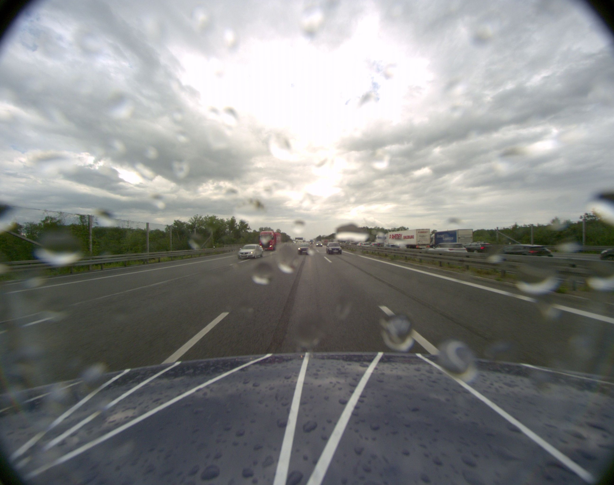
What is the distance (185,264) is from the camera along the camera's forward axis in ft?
58.4

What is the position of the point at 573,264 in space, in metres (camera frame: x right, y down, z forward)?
(6.72, 0.49, 5.45)

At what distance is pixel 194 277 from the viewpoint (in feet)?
35.4

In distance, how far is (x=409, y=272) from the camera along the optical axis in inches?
422

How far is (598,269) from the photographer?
509 cm

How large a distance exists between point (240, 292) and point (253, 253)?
561 inches

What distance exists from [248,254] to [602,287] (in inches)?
804

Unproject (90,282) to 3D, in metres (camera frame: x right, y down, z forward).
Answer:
(-10.34, 1.79, 10.24)

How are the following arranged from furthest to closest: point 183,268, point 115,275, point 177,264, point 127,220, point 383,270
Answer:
point 127,220, point 177,264, point 183,268, point 115,275, point 383,270

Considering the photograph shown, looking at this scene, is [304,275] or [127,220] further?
[127,220]

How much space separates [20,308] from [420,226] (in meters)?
43.7

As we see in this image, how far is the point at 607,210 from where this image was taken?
48182mm

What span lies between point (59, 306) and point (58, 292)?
281cm

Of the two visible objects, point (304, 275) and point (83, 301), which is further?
point (304, 275)

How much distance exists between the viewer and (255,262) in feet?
58.1

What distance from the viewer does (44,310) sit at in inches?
231

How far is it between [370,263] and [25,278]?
76.6 ft

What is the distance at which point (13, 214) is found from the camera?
12403 mm

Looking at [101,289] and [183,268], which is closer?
[101,289]

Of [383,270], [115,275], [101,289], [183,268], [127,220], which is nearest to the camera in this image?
[101,289]

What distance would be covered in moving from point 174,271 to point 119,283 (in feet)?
13.0

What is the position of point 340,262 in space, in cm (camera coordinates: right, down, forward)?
(245, 131, 1616)

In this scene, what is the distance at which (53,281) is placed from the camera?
1094 cm
